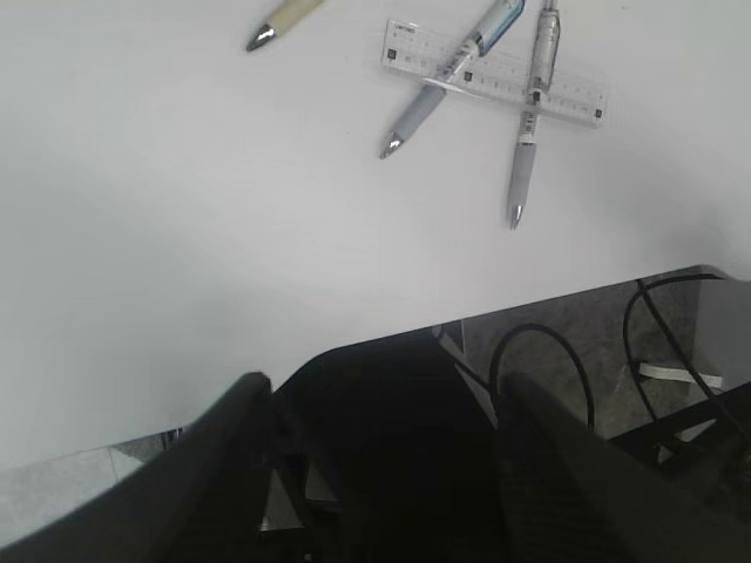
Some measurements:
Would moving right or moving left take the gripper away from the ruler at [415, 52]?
left

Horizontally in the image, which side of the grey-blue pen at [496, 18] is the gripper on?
left

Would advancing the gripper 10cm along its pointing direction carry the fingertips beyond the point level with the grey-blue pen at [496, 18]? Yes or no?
No

